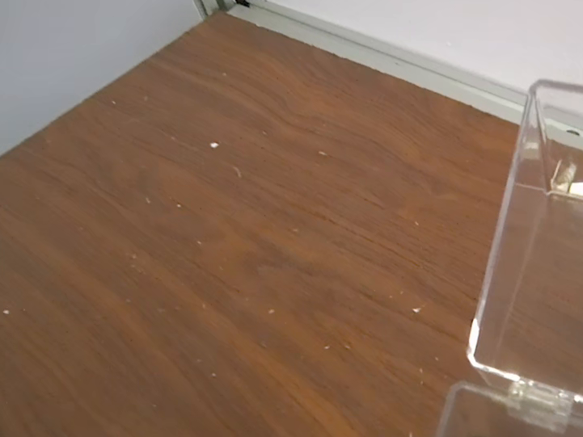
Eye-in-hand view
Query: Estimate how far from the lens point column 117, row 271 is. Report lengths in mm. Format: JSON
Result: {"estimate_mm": 446}
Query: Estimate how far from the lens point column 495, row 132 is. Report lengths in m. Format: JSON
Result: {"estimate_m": 0.431}
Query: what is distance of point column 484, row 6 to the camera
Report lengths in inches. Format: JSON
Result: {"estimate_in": 16.6}
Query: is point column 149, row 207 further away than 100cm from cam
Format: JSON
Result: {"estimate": false}
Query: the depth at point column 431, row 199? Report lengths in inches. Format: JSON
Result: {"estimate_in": 15.8}
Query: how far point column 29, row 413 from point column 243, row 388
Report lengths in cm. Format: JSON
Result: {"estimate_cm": 13.3}
